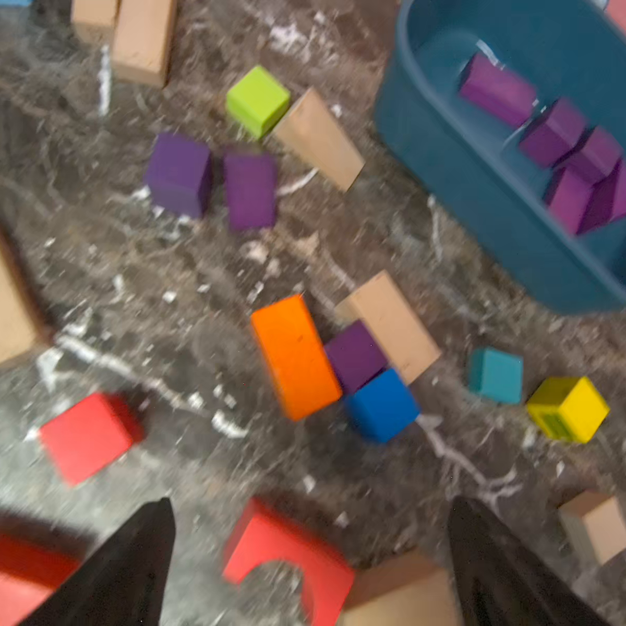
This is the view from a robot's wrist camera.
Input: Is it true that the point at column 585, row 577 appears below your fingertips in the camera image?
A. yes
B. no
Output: A
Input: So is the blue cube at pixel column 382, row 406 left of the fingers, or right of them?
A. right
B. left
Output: A
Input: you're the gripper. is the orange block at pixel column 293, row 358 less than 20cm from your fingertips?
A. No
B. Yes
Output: B
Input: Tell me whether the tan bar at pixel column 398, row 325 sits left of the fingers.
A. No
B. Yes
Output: A
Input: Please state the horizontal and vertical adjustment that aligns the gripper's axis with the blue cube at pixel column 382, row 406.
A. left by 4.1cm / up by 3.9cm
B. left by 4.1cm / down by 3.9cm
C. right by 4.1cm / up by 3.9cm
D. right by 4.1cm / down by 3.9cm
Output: D
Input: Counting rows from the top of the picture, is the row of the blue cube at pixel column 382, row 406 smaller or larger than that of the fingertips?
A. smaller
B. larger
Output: A
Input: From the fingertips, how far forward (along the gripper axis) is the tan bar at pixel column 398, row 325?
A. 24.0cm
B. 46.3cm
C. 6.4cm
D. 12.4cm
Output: D
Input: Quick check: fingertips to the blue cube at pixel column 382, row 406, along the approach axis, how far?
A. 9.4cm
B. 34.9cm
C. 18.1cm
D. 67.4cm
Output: A
